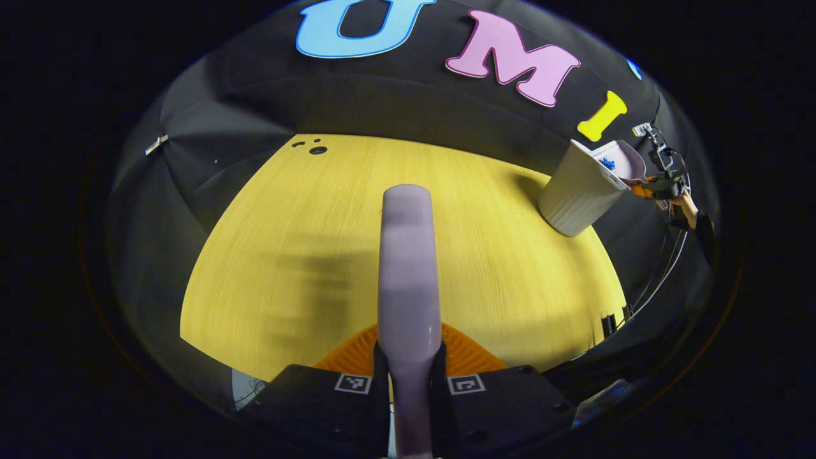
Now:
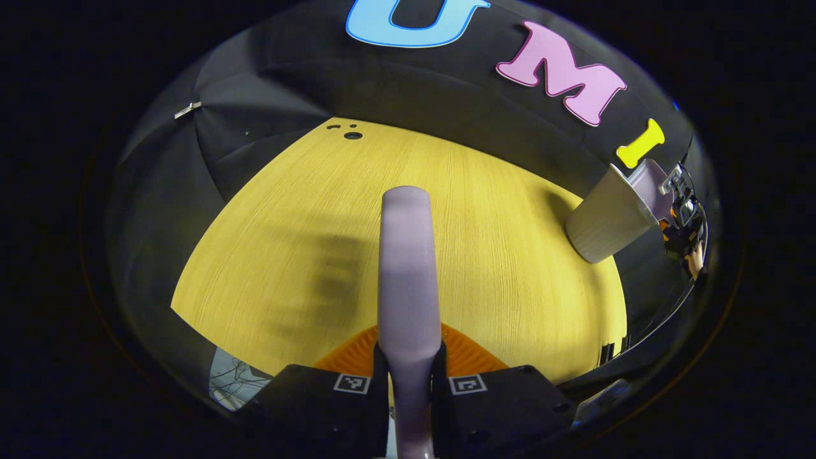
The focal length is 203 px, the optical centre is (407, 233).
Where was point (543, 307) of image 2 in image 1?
[527, 287]
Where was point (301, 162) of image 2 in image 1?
[272, 183]
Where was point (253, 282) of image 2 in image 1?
[248, 302]
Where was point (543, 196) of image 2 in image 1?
[511, 180]
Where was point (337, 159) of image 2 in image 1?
[306, 176]
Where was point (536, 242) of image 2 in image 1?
[509, 226]
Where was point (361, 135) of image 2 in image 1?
[325, 148]
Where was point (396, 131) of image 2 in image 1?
[359, 139]
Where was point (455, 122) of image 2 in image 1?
[413, 122]
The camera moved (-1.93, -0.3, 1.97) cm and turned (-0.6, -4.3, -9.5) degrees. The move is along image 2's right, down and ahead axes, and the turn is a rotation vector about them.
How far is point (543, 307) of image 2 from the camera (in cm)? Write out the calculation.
In image 1: (527, 287)
Lens distortion: too large to triangulate
Depth by eye ≈ 28.4 cm
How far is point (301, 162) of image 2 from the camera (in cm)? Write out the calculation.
In image 1: (272, 183)
Lens distortion: too large to triangulate
Depth by eye ≈ 39.2 cm
